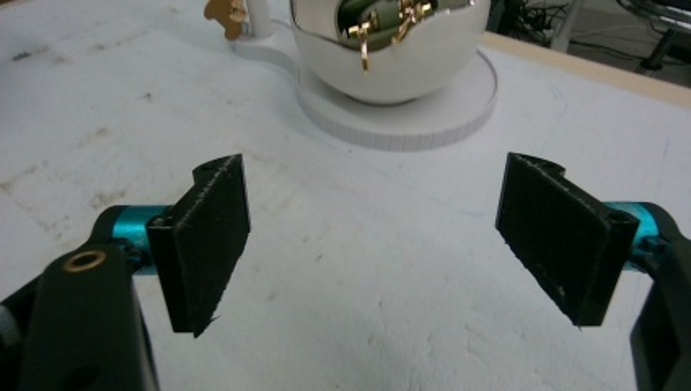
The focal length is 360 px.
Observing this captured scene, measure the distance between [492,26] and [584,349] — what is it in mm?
1621

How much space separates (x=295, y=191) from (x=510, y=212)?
14.8 centimetres

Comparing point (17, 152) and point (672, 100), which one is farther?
point (672, 100)

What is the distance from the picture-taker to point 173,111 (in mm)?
287

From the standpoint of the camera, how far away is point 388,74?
219 mm

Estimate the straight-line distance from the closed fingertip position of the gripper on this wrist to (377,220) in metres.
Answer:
0.103

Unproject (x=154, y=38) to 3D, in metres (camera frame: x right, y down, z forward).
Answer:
(-0.202, -0.166, 0.373)

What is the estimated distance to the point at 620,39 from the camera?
161.6cm

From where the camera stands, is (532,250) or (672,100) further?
(672,100)

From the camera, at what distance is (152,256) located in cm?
7.7

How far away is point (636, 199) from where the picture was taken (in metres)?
0.223

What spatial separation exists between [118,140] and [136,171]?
0.138ft

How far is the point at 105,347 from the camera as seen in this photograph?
1.92 inches

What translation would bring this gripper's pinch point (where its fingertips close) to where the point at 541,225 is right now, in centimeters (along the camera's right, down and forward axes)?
(4.3, 0.1, -2.0)

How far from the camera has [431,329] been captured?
0.562ft

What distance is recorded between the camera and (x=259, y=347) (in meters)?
0.167

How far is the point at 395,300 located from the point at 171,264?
0.428 ft

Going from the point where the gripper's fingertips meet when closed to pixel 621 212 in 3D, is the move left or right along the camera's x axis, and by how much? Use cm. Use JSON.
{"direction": "right", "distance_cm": 5.0}

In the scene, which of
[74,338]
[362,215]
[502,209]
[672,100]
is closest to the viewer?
[74,338]

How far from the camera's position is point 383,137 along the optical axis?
0.811 ft

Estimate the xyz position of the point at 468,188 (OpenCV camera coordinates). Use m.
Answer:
(0.080, -0.004, 0.230)

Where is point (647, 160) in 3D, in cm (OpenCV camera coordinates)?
(21.1, -2.4, 24.5)

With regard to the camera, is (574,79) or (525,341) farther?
(574,79)

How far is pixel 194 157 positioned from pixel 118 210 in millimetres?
178

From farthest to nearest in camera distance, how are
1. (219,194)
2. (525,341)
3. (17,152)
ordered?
(17,152)
(525,341)
(219,194)

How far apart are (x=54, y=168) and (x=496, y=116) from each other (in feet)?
1.075

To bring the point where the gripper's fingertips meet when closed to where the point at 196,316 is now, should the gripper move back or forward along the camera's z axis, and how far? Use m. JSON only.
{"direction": "back", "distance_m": 0.034}
